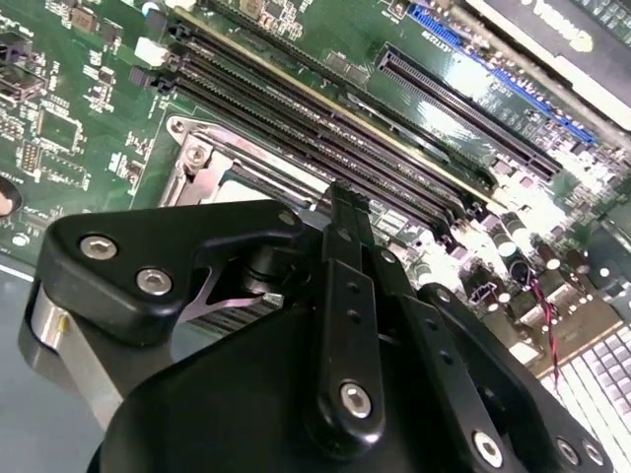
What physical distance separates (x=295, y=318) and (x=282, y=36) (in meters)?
0.111

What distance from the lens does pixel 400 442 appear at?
0.067 m

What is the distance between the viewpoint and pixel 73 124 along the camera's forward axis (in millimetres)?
168

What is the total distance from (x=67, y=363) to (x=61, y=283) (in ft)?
0.056

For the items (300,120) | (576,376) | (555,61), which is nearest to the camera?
(555,61)

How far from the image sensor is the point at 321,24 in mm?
143

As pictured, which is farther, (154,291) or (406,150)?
(406,150)

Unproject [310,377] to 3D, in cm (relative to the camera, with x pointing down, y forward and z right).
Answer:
(2.5, 6.7, -0.1)

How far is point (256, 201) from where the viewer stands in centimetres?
11.2

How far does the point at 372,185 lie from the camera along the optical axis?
17.5 cm

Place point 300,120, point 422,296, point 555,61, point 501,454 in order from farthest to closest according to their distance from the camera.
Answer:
point 300,120 → point 422,296 → point 555,61 → point 501,454

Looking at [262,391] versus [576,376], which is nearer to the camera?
[262,391]

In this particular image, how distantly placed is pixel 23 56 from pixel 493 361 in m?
0.196

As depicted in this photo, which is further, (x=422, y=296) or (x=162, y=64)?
(x=162, y=64)

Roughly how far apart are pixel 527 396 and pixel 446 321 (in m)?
0.027

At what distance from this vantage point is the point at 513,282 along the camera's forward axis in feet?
0.677

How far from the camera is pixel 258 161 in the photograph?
6.76 inches

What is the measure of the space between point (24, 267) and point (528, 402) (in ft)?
0.801

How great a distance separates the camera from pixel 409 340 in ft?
0.284

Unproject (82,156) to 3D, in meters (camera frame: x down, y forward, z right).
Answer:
(-0.036, 0.176, -0.105)

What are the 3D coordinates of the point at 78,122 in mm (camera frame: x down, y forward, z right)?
(-48, 168, -102)

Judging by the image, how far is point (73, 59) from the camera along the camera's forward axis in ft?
0.502

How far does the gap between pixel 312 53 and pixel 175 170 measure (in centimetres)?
7.7
